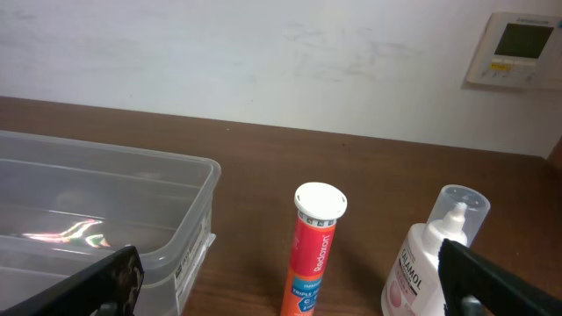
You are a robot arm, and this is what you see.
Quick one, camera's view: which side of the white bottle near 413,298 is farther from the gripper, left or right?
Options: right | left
right

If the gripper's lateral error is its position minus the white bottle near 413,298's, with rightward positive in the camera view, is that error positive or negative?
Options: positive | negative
negative

